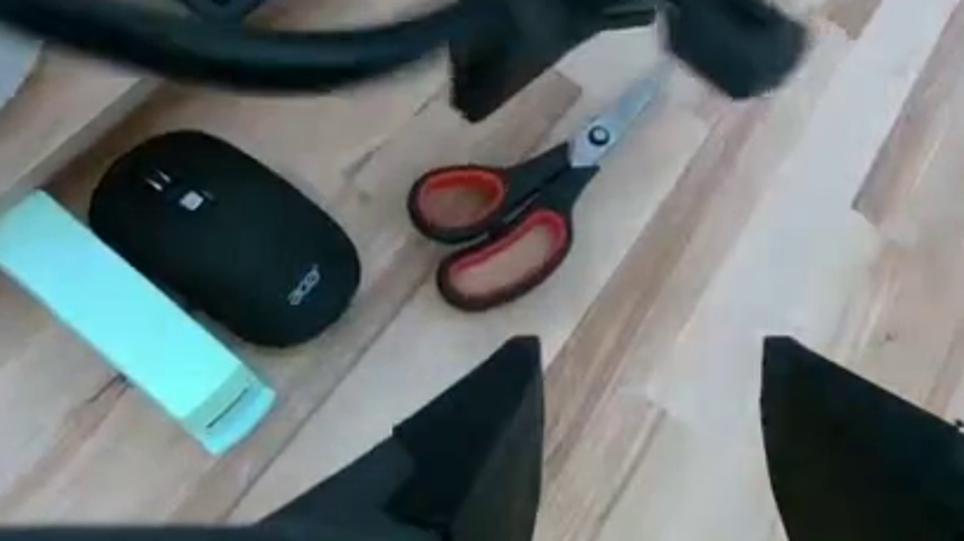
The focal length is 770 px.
Cutting away the image from the top down, is the black computer mouse gone before the mint green bar?
Answer: yes
After a horizontal flip of this photo, the gripper would be on which side of the black computer mouse: left or right?
Answer: left
